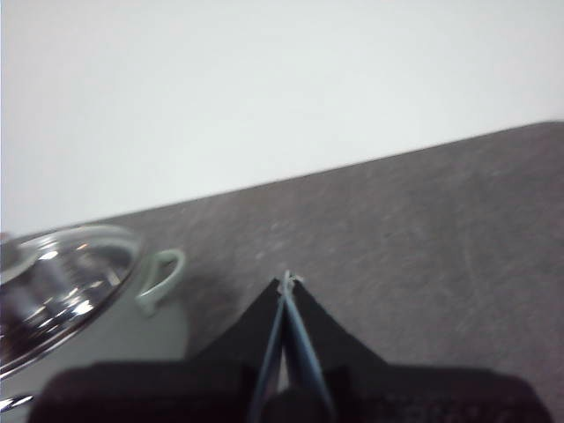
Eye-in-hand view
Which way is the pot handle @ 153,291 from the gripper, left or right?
Left
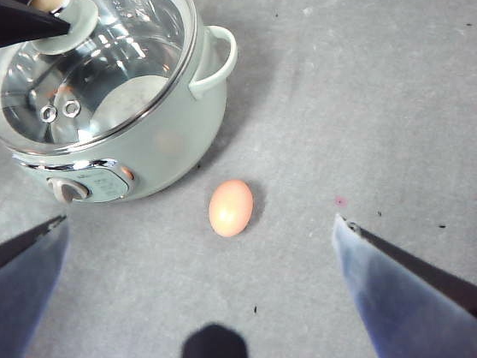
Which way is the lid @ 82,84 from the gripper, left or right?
Left
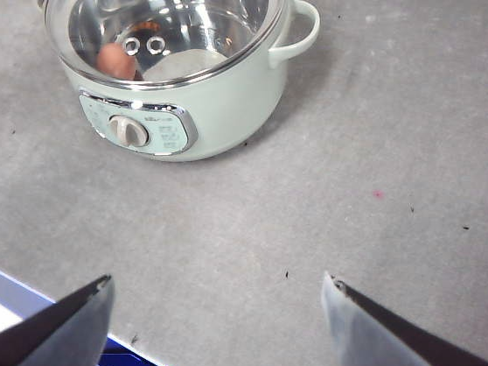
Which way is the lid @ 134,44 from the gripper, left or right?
Left
